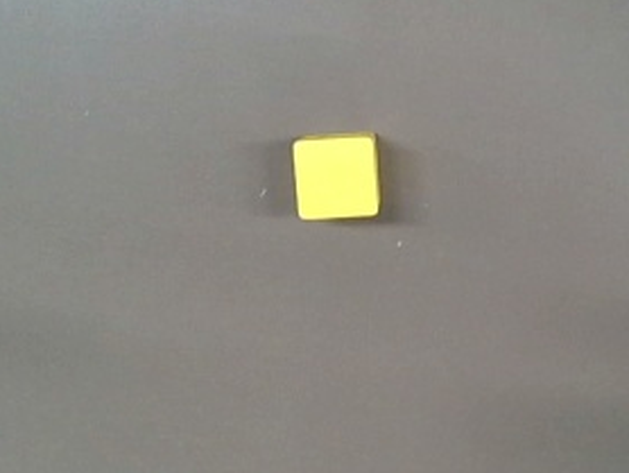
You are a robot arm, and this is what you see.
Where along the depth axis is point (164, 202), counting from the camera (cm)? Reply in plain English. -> As far as I can tell, point (164, 202) is 61.1 centimetres from the camera.
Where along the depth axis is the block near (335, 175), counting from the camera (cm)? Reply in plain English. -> As far as I can tell, the block near (335, 175) is 54.5 centimetres from the camera.
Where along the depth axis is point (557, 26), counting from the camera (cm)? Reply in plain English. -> As far as I can tell, point (557, 26) is 55.7 centimetres from the camera.
